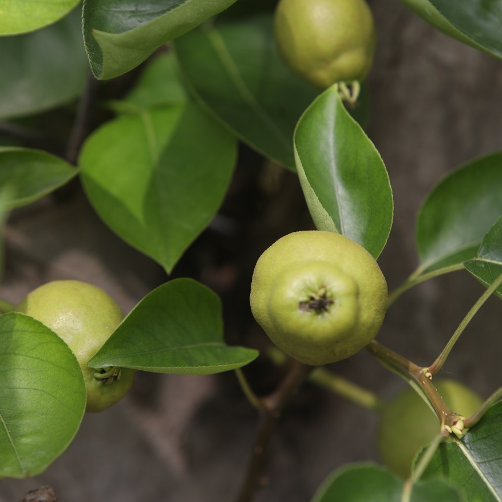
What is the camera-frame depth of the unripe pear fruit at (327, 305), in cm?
48.3
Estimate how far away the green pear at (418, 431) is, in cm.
55.9
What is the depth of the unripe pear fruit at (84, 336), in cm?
51.2
